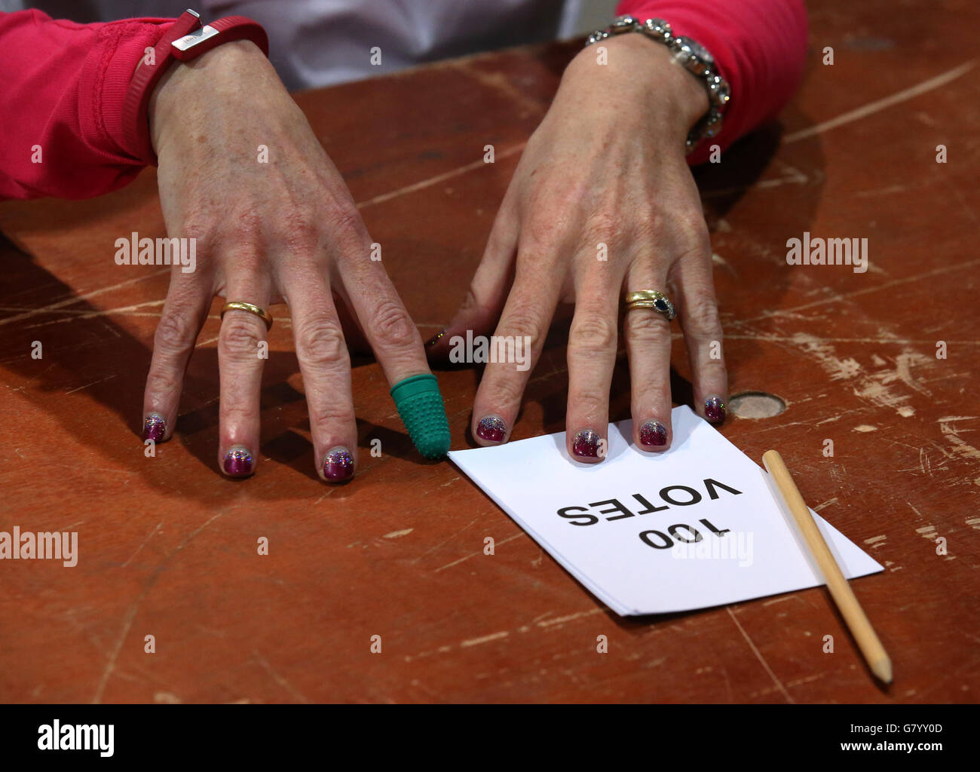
What's the distance from my viewpoint to the wooden pencil (cm)? No need to be exact. Number only. 52
